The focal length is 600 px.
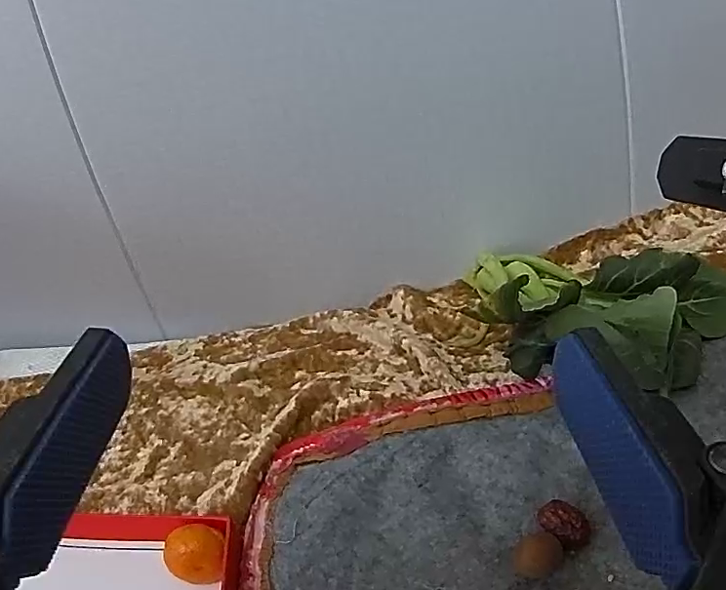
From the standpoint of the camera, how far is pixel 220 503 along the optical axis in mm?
330

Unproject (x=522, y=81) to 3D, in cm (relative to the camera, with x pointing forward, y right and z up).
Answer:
(38.1, 11.0, 14.2)

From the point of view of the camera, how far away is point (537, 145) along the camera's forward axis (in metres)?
0.409

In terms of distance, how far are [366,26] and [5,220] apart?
319mm

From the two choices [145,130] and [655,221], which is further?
[655,221]

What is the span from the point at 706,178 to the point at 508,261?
30.0 centimetres

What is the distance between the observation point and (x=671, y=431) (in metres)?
0.084

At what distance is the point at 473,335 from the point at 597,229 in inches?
5.36

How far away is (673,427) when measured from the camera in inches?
3.34

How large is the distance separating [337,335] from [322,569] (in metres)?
0.195

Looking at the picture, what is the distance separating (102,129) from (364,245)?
0.683ft

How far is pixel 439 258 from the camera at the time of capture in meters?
0.456

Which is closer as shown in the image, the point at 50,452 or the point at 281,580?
the point at 50,452

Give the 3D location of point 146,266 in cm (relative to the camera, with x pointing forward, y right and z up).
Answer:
(44.7, -16.7, 1.8)

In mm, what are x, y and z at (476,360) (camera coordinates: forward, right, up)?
(396, 75, -45)

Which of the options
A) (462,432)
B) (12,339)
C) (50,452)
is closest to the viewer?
(50,452)

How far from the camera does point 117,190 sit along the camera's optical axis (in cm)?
41.0

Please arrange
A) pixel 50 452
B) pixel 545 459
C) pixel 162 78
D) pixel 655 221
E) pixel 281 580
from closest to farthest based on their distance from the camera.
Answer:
pixel 50 452 < pixel 281 580 < pixel 545 459 < pixel 162 78 < pixel 655 221

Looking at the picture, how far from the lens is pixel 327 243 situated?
17.42 inches

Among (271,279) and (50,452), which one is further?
(271,279)

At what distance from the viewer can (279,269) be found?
453 mm

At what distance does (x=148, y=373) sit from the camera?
0.441 m

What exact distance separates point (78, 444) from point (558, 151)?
1.296ft
